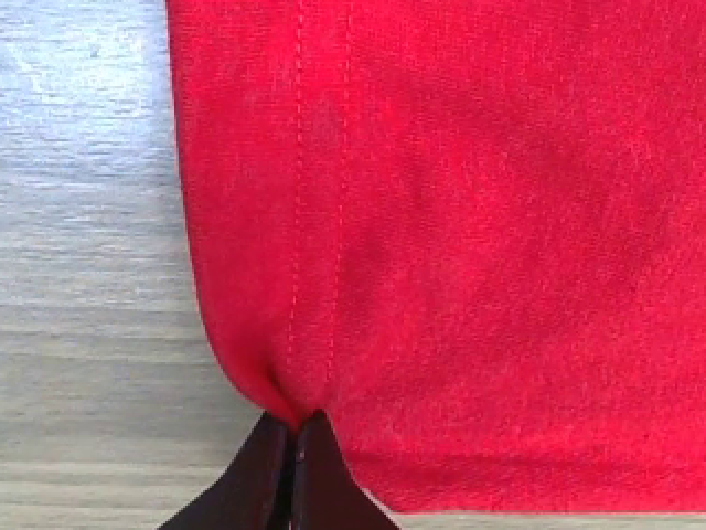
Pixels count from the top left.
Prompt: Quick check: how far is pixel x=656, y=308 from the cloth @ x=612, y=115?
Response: 3.3 cm.

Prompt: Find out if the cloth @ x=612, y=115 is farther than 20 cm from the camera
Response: No.

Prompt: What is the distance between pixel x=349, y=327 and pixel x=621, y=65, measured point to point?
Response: 5.5 cm.

